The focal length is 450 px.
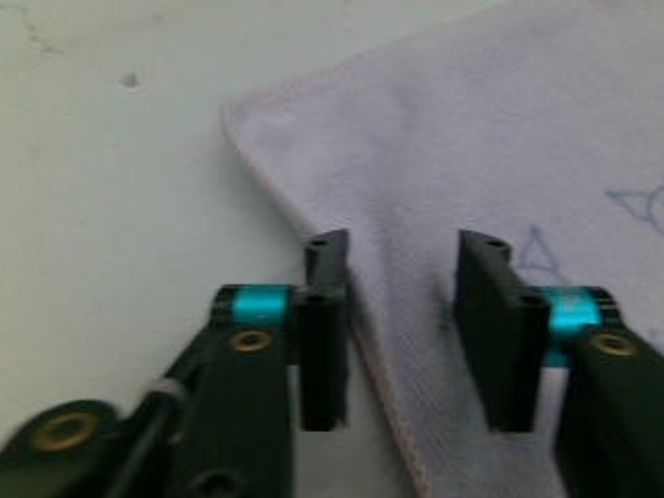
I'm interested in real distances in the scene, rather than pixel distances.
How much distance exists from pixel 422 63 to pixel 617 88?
0.219 feet

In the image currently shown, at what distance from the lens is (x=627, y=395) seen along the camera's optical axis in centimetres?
5.6

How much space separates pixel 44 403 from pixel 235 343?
0.06 metres

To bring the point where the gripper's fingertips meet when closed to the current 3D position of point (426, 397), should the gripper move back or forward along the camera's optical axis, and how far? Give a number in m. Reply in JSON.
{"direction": "back", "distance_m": 0.027}

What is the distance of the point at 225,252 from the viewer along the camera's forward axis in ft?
0.40

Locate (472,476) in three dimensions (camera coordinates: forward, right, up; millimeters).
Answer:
(79, 25, -41)

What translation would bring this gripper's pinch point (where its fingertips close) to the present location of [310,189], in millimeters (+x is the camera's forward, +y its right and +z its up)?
(2, -22, 22)

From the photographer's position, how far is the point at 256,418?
0.179ft

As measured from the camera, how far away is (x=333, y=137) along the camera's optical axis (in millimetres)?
128

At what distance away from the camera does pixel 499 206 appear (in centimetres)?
11.0

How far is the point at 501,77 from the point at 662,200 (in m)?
0.06

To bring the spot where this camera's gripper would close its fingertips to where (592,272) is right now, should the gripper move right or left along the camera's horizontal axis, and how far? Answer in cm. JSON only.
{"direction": "right", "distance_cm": 4.2}

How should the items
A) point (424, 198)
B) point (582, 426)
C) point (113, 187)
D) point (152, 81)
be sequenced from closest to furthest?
point (582, 426) → point (424, 198) → point (113, 187) → point (152, 81)

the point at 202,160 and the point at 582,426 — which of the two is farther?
the point at 202,160

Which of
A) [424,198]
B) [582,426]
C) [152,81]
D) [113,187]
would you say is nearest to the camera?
[582,426]

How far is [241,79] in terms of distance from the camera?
15.3cm

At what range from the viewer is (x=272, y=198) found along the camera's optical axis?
12.3cm

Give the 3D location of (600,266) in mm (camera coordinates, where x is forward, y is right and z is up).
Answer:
(98, 61, -4)

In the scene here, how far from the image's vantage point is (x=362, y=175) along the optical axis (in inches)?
4.63

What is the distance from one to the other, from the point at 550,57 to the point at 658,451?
0.15 metres

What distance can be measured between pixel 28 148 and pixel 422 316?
12.9cm

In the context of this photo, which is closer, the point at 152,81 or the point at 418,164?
the point at 418,164

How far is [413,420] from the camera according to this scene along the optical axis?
3.32 inches

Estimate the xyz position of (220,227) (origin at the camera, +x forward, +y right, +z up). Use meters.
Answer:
(0.125, -0.030, 0.006)

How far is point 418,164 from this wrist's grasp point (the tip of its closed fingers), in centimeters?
3.1

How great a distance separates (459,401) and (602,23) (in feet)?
0.52
